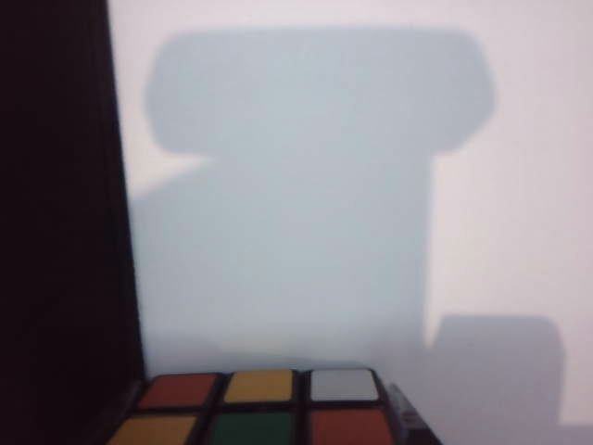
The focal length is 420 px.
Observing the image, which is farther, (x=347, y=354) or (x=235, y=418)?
(x=347, y=354)

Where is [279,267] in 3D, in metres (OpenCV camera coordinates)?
(-0.006, 0.012, 0.108)

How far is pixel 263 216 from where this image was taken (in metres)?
0.11

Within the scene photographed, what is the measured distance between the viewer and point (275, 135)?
0.340 ft

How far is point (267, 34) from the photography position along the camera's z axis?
0.10 meters

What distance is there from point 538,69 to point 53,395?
12.8 cm

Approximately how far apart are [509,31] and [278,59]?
55mm

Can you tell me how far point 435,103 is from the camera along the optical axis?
0.335 ft

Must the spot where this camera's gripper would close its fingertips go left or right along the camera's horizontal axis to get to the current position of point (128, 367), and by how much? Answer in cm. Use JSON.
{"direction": "left", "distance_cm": 3.4}

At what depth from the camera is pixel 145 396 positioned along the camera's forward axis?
97mm

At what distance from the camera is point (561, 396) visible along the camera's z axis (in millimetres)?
111

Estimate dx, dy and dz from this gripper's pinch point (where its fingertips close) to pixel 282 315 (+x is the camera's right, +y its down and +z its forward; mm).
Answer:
(4, -13, 13)

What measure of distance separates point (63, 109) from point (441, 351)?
0.11 metres

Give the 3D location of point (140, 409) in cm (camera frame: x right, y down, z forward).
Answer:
(-3.5, 4.1, 9.1)

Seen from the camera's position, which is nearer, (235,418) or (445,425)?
(235,418)

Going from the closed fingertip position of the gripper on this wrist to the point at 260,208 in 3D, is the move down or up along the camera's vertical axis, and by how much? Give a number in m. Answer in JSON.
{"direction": "up", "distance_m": 0.040}

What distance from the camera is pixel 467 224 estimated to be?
107mm

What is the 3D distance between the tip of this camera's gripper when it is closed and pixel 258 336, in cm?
1.6

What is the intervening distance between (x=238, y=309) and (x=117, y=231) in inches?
1.39

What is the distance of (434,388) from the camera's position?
0.11m

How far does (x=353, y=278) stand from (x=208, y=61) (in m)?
0.06

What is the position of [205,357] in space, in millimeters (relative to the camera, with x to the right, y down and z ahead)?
(-25, 35, 110)

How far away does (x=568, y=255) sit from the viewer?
0.353ft

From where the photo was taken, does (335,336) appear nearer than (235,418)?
No
